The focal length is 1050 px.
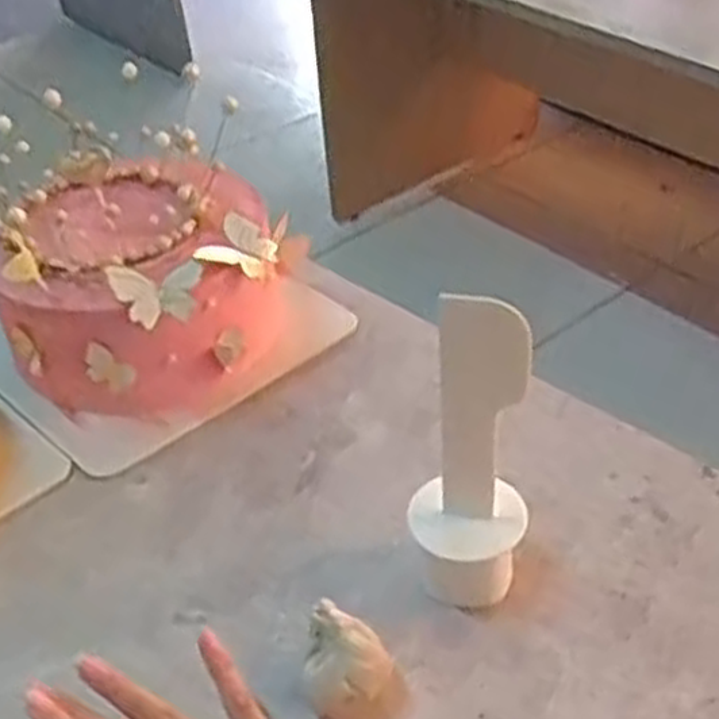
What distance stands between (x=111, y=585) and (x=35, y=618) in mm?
40

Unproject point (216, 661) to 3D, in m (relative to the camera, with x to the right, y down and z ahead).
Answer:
(-0.064, 0.135, 0.465)

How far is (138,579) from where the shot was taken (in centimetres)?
54.8

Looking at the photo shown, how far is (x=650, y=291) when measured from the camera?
5.460 ft

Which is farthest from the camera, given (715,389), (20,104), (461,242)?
(20,104)

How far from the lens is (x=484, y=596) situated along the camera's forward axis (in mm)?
523

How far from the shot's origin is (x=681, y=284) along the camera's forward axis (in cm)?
162.9

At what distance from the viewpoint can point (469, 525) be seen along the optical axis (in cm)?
50.4

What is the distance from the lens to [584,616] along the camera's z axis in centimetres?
51.6

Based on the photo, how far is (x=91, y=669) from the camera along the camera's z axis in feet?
1.487

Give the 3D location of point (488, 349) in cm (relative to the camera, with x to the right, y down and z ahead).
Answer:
(5.6, -0.4, 45.2)

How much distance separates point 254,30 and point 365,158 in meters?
0.779

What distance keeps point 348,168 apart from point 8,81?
750mm

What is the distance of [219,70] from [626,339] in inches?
42.66

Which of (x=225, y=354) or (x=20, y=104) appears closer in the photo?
(x=225, y=354)

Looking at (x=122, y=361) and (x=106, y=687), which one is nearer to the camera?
(x=106, y=687)

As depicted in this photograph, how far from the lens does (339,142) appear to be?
172.8cm

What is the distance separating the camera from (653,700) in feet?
1.551

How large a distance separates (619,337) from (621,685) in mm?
1058

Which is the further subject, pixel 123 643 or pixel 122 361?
pixel 122 361

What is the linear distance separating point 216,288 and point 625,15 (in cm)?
69.5

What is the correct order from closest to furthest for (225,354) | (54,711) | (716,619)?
(54,711) < (716,619) < (225,354)

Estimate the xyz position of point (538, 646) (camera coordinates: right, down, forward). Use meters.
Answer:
(0.088, 0.141, 0.504)
